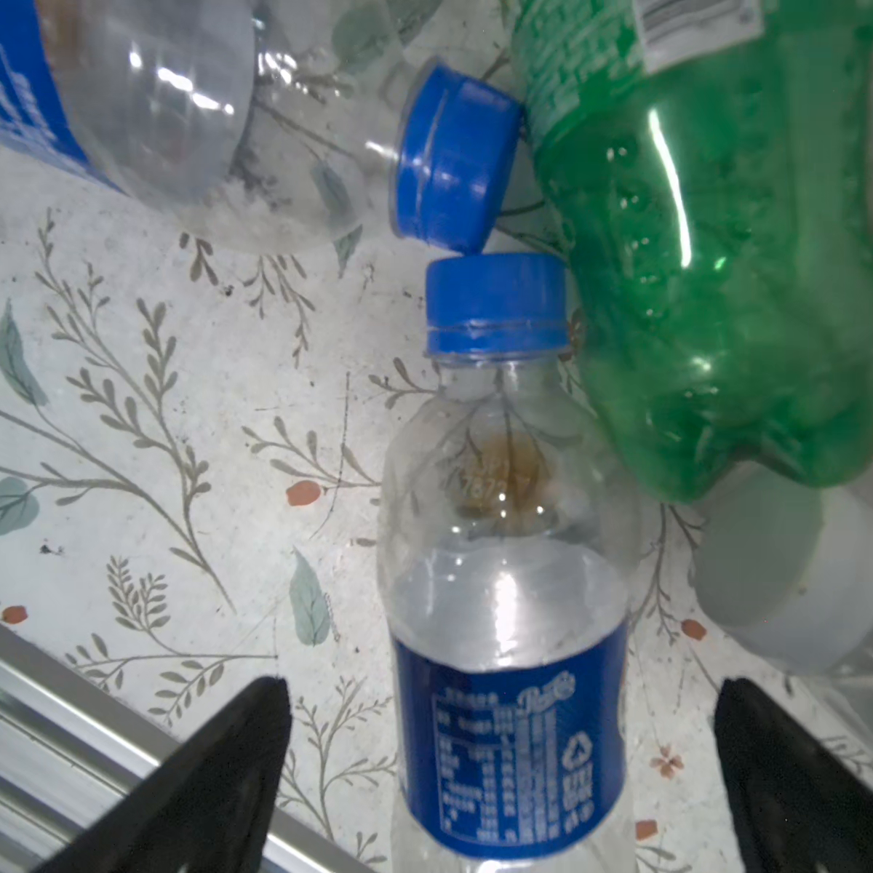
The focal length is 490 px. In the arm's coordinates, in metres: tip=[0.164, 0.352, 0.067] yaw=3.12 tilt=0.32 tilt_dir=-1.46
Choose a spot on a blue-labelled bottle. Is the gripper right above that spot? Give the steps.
Blue-labelled bottle: at (505, 597)
Spot straight below the gripper: (499, 704)
Gap right in the image ≈ 0.002 m
Gap up in the image ≈ 0.020 m
Image right, in the arm's axes = (cos(yaw), sin(yaw)) = (cos(3.12), sin(3.12)) = (-1.000, 0.022)
Image up, in the arm's axes = (-sin(yaw), cos(yaw)) = (-0.022, -1.000)
Move = gap right * image right + gap up * image up = 0.002 * (-1.000, 0.022) + 0.020 * (-0.022, -1.000) = (-0.002, -0.020) m
Goal = tip + move = (0.164, 0.352) + (-0.002, -0.020) = (0.162, 0.332) m
Distance to move = sqrt((-0.002)^2 + (-0.020)^2) = 0.02010 m
Lined up (within 0.02 m)? 0.02010 >= 0.02, so no
